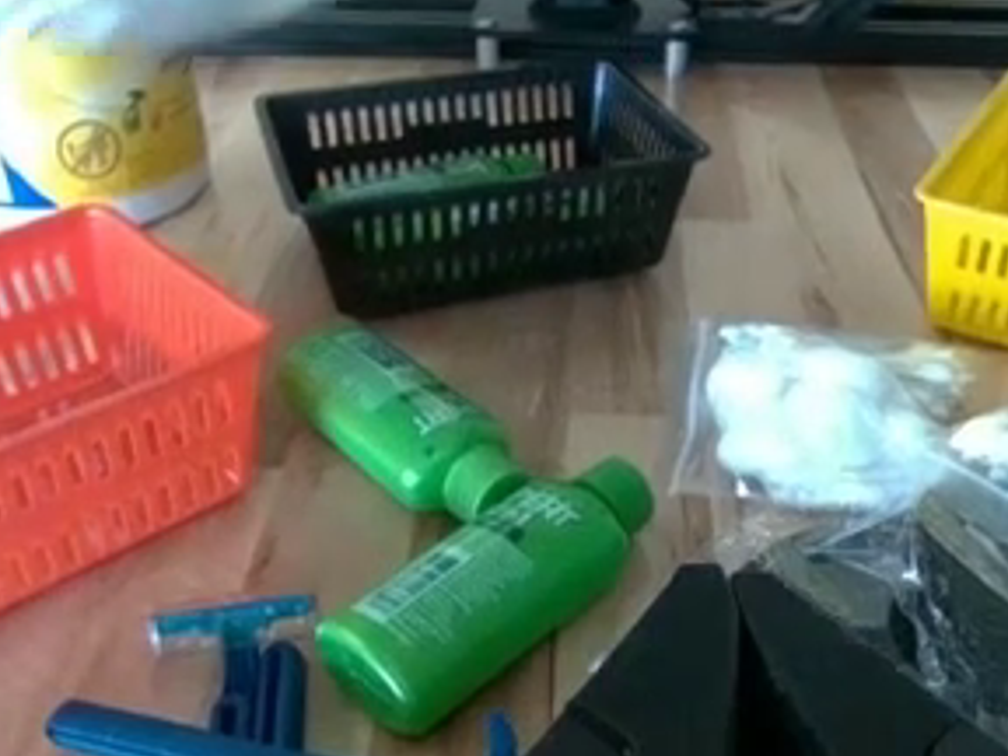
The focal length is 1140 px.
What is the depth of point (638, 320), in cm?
43.6
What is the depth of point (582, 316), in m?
0.438
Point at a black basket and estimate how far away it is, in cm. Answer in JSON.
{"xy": [456, 243], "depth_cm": 42.1}
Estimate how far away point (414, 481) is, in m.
0.331
